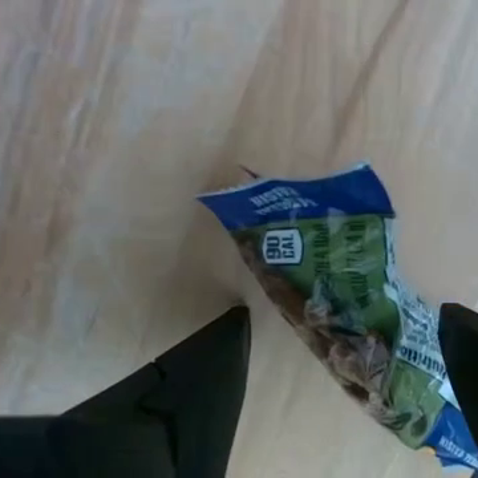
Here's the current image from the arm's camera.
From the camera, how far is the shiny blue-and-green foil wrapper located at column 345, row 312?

That's 9.8 cm.

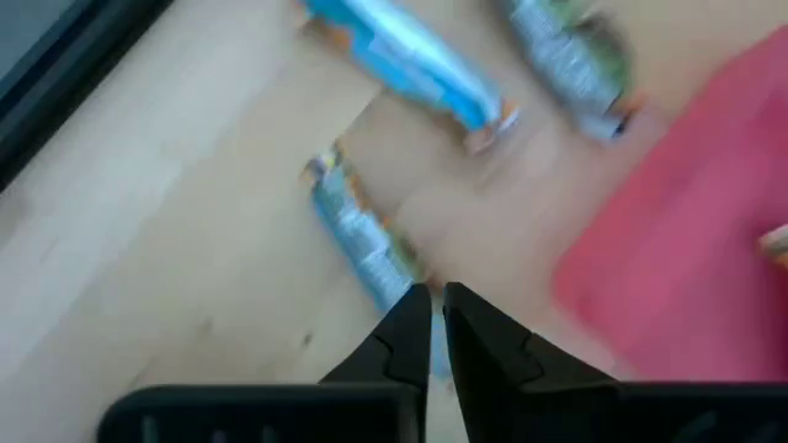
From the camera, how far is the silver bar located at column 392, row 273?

That's 18.4 cm.

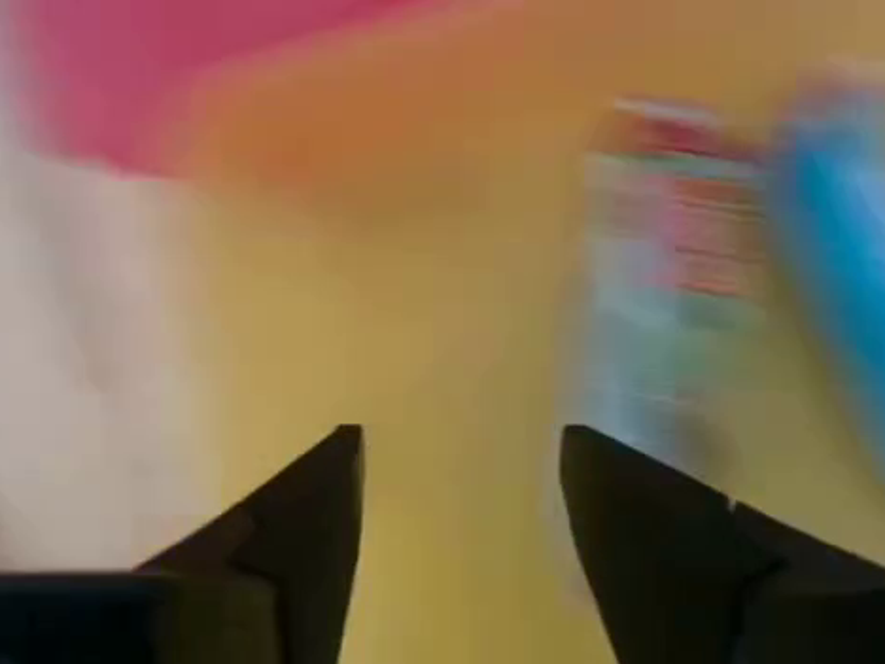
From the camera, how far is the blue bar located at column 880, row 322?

That's 15.1 cm.

